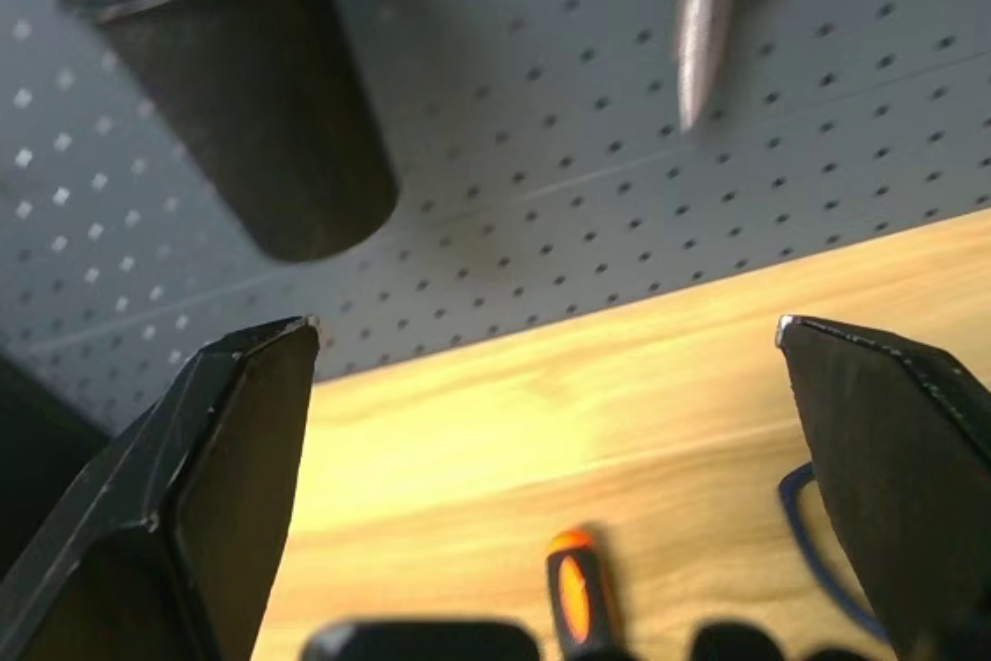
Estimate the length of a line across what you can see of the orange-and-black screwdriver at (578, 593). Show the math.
True span: about 2.5 cm
Opposite edges: (549, 599), (610, 587)
Span in the image = sqrt((610 - 549)^2 + (599 - 587)^2) = 62 px
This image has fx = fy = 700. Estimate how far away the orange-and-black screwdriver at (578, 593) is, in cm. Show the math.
Depth = focal length * true span / span in the image = 700 * 2.5 / 62 = 28.2 cm
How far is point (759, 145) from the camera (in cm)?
32.6
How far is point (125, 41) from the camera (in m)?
0.195
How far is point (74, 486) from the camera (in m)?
0.063
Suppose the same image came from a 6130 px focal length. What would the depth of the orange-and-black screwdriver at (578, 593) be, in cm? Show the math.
Depth = focal length * true span / span in the image = 6130 * 2.5 / 62 = 247.2 cm
